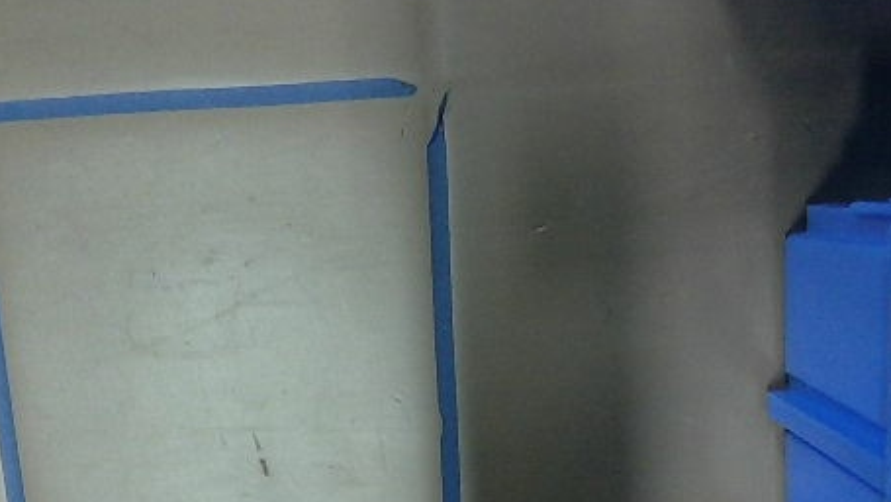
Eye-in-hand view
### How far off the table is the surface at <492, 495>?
Its height is 0 millimeters.

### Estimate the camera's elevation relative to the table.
The camera is at 471 millimeters.

